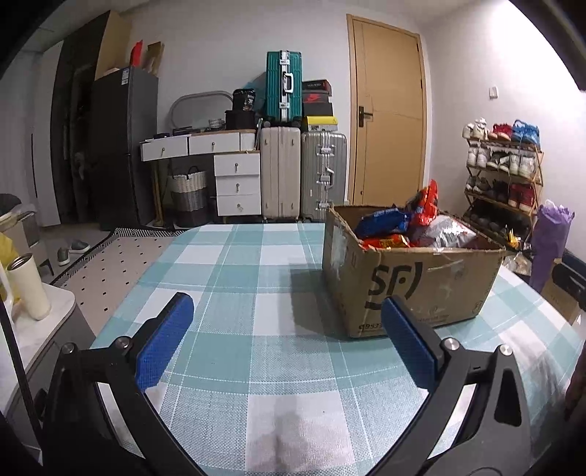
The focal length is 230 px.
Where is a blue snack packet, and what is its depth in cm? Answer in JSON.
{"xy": [385, 222], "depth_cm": 23.3}
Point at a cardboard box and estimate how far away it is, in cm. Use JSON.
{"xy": [444, 286], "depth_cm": 18.2}
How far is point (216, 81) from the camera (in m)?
1.709
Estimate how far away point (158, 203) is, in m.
1.744
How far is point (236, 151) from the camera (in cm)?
156.5
